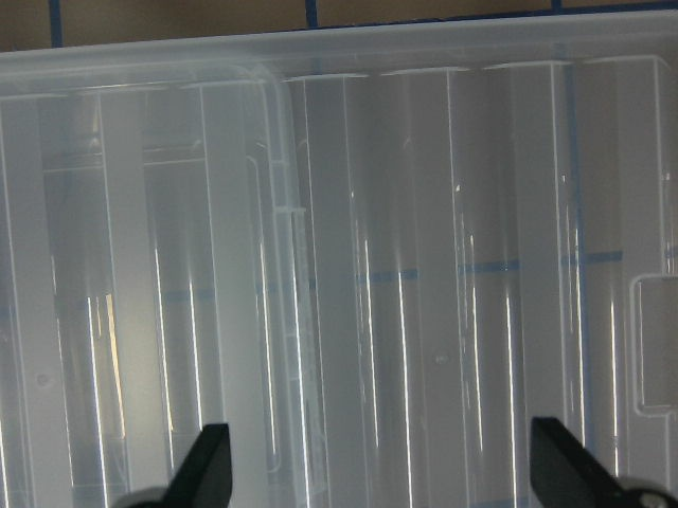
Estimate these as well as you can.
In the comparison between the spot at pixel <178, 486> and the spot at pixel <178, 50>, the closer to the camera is the spot at pixel <178, 486>.
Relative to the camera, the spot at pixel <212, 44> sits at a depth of 0.296 metres.
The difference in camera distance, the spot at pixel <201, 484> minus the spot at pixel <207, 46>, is -0.182 metres.
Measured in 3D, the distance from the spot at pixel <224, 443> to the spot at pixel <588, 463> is 0.095 metres.
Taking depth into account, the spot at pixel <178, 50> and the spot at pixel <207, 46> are 0.018 metres apart.
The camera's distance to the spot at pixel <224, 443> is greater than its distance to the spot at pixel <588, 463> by 0.021 metres.
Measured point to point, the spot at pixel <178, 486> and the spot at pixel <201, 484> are 0.006 metres apart.
